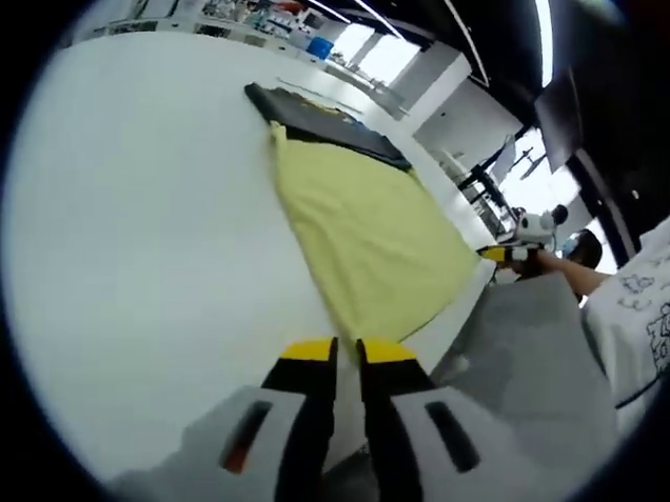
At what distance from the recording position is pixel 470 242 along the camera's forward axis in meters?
0.432

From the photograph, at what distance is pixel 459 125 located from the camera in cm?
397.9

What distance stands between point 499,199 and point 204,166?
1.093 metres

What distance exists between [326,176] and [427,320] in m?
0.177

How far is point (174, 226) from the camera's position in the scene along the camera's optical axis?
0.348 feet

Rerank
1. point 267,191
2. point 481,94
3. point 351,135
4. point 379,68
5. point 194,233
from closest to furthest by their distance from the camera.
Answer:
point 194,233, point 267,191, point 351,135, point 481,94, point 379,68

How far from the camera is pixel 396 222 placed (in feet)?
0.852

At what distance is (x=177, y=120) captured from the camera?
0.489 feet

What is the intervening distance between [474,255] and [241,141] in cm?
45.5

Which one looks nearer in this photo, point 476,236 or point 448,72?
point 476,236

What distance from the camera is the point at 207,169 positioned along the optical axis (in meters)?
0.143

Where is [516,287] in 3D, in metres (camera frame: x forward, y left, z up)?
(0.301, -0.330, -0.071)

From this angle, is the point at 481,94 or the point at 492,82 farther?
the point at 481,94

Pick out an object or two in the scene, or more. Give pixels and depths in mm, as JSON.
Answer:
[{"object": "pale yellow cloth garment", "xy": [362, 224], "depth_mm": 213}, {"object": "dark template", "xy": [326, 124], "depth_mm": 312}]

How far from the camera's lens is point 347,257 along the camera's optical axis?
17.5cm

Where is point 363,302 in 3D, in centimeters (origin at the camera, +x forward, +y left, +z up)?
(15.8, -2.1, -3.8)

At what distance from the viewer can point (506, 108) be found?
3091mm

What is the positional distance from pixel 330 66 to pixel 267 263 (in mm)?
2996
